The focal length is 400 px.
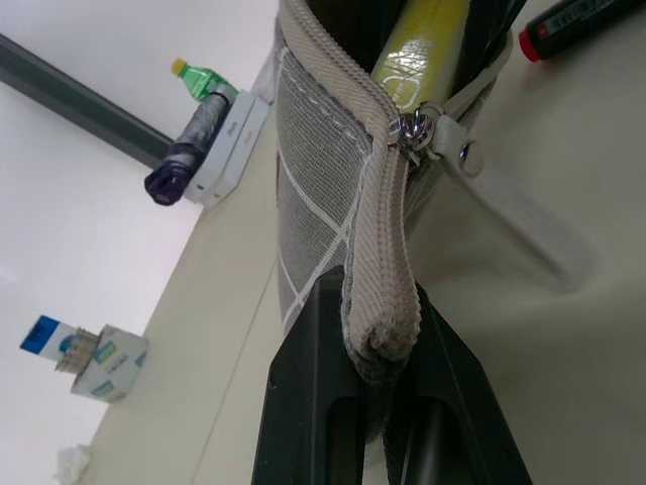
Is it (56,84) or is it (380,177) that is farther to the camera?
(56,84)

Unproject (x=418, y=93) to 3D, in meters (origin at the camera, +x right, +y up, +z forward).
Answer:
(0.026, 0.042, 0.109)

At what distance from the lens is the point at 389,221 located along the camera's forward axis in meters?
0.068

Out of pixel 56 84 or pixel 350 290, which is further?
pixel 56 84

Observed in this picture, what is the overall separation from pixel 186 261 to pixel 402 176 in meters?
0.594

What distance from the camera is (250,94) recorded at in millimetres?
646

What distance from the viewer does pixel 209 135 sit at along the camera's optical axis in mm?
598

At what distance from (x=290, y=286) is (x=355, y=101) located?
2.70 inches

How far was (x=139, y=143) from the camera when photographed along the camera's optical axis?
0.860 m

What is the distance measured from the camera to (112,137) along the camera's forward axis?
2.804 feet

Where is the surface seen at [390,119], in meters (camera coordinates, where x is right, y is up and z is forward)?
(0.013, 0.025, 0.079)

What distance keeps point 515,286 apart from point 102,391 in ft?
1.765

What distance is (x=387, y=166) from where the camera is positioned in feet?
0.247

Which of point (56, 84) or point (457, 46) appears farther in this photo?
point (56, 84)

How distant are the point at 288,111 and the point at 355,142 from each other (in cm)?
3.0

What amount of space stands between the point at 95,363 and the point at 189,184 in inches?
10.74

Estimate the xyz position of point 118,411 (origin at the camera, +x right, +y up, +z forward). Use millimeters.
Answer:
(-271, -222, 522)

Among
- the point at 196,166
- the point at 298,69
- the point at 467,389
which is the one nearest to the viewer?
the point at 467,389

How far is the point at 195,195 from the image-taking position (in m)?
0.604

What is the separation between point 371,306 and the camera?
60 mm

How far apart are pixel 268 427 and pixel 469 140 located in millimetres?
73

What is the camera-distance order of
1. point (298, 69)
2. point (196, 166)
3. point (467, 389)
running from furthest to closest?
1. point (196, 166)
2. point (298, 69)
3. point (467, 389)

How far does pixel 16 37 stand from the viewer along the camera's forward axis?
0.780 meters
